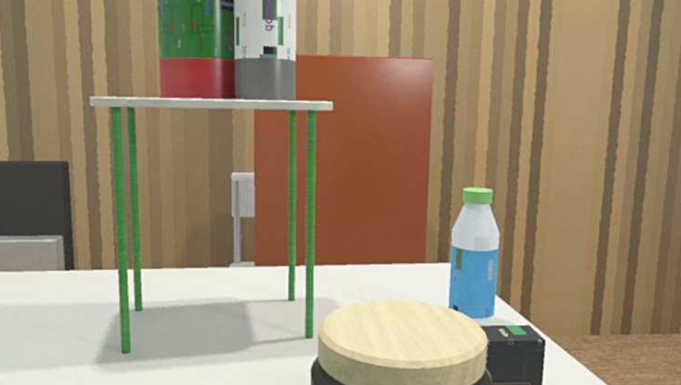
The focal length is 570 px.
Input: What is the depth value of the jar at pixel x=399, y=362? In feet, please.
Output: ~0.7 feet.
Input: Give me the range from the camera to the bottle at pixel x=474, y=258. In feet, please.
Output: ~1.9 feet.
Input: I'd like the distance from the camera to the point at x=198, y=251. In feet, please.
Output: ~8.7 feet.
Input: how far away is the point at x=536, y=164 from the jar at pixel x=399, y=362
In feet, please.
Output: ~8.8 feet.
Input: Find the distance between the point at x=419, y=140 and the camera. In feet, please.
Output: ~5.4 feet.
